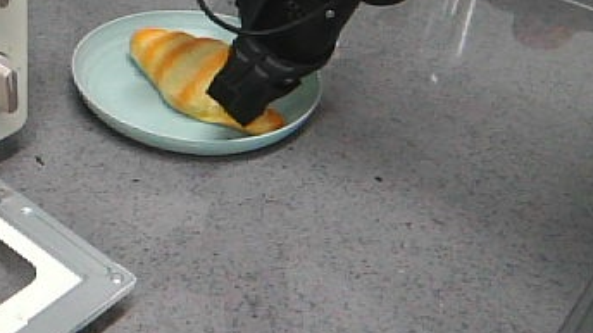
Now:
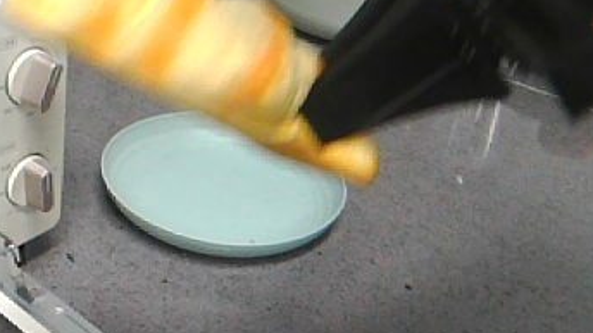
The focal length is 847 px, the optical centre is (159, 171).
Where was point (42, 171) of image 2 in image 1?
[5, 71]
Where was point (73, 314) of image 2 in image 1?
[43, 215]
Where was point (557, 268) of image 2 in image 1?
[528, 156]
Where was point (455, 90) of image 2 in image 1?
moved
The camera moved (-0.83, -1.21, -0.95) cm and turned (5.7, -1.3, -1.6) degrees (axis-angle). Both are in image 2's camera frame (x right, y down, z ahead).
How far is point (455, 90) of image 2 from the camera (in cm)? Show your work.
In image 1: it moved, so can't triangulate
Estimated depth ≈ 30.1 cm
